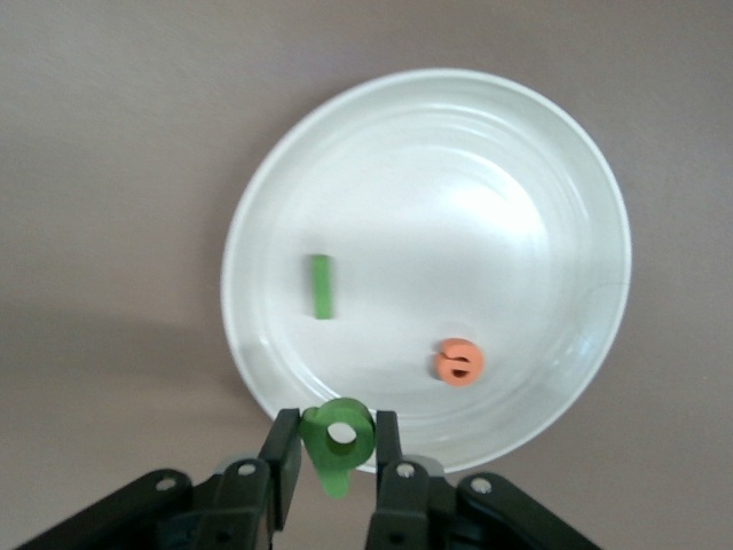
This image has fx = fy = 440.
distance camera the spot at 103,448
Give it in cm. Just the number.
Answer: 23.0
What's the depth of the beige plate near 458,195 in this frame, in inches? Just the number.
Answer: 8.6
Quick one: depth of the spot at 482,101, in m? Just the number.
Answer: 0.199
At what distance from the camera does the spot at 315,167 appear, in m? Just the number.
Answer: 0.199
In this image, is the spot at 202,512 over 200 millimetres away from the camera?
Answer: no
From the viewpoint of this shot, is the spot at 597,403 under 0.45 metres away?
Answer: yes
